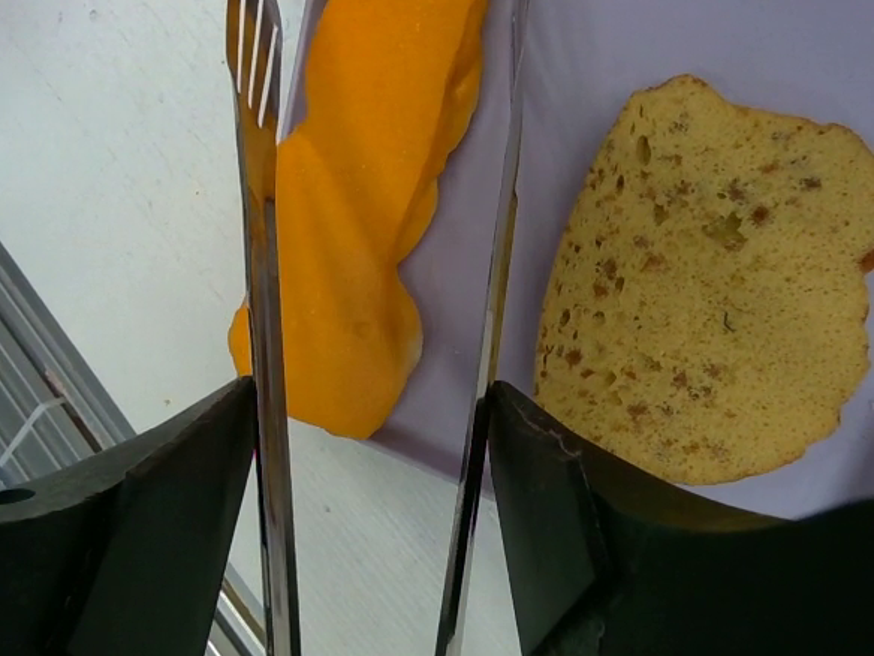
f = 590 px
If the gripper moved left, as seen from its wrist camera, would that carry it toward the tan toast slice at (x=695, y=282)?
No.
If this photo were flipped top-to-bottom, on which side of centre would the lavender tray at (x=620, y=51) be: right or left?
Right.
